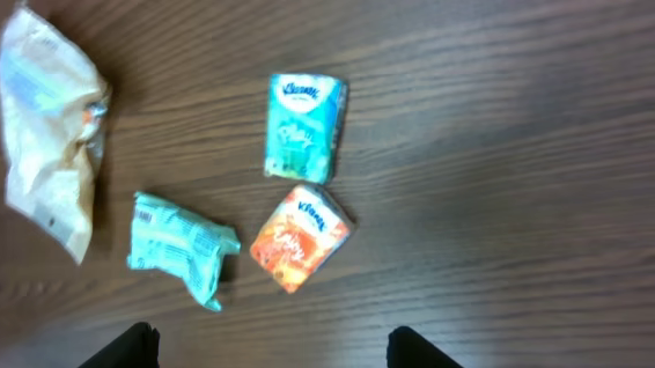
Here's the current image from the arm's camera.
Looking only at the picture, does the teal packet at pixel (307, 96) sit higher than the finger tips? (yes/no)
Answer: Yes
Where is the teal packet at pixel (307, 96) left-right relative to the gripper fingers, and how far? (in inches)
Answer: right 0.6
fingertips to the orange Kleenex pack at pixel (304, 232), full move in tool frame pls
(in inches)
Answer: right 0.6, then down 2.5, then forward 7.1
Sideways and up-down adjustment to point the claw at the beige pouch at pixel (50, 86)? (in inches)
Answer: left 7.6, then up 1.3
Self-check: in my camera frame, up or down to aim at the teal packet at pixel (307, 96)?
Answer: up
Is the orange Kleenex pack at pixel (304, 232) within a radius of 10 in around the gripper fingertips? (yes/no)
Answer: Yes
